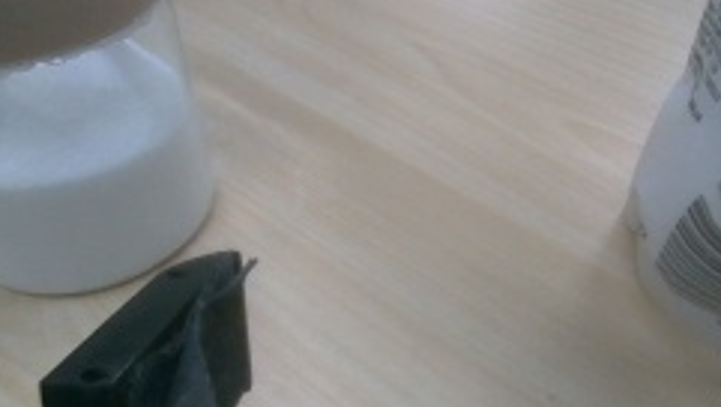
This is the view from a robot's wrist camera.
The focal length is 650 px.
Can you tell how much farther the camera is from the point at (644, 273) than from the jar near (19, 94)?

~35 millimeters

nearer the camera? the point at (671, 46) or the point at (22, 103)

The point at (22, 103)

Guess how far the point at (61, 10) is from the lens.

~146 millimeters

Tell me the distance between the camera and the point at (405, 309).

~193 millimeters

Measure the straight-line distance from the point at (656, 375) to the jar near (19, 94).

~176 millimeters

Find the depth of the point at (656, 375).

~172 millimeters

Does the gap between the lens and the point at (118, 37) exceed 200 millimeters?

No

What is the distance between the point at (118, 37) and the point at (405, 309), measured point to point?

~104 millimeters

